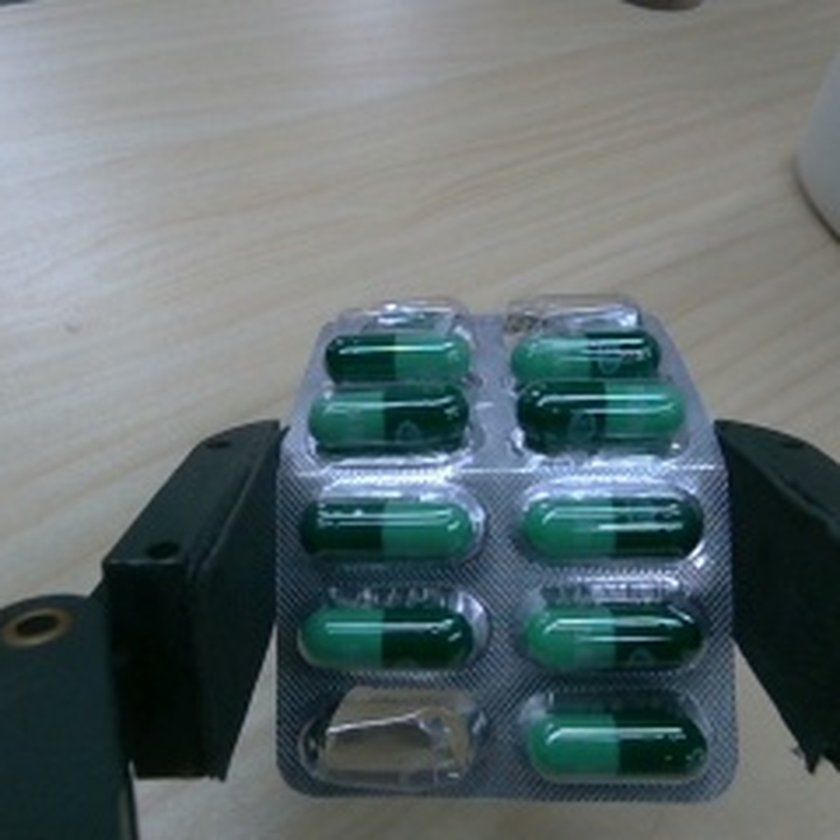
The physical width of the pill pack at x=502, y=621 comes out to 5.4 centimeters.
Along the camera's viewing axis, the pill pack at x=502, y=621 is 8.9 centimeters out.
